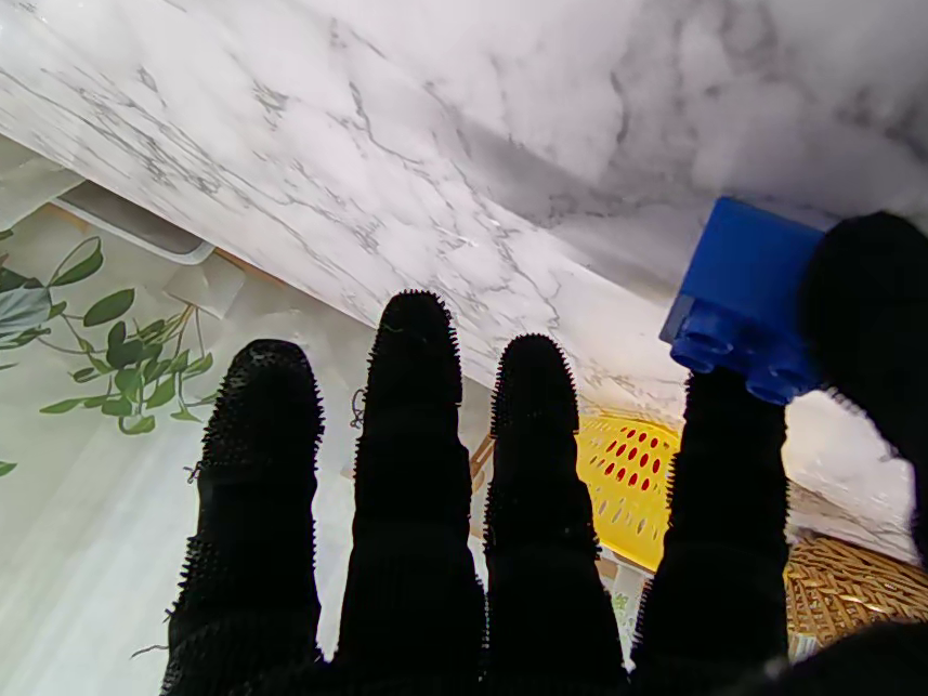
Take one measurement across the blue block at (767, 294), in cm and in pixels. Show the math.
Physical size ≈ 2.7 cm
Endpoints: (736, 371), (798, 222)
Size in pixels = √((798 − 736)² + (371 − 222)²) = 161 px
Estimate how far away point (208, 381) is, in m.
0.686
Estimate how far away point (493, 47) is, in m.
0.094
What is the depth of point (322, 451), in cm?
71.7
